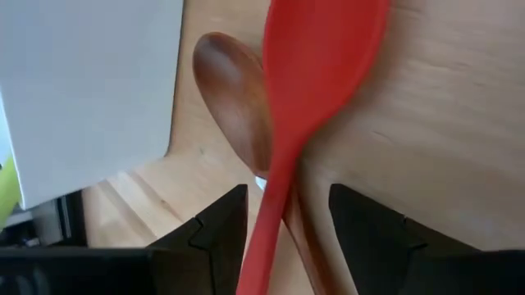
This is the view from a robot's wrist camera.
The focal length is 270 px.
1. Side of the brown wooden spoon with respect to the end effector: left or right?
Left
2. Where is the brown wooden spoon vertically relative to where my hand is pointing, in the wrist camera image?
Up: 1.8 inches
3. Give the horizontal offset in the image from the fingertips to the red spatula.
Right: 0.3 inches
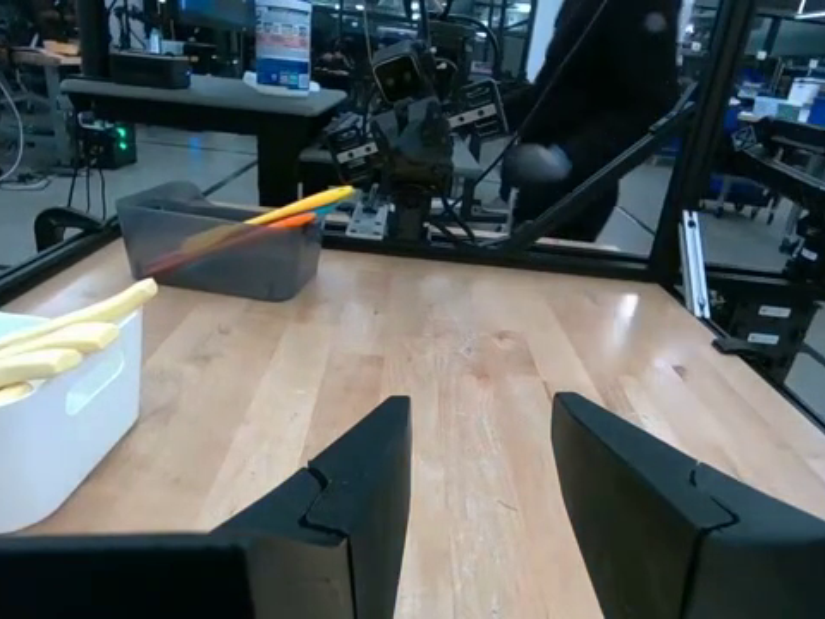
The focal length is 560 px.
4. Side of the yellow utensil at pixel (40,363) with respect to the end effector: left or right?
Left
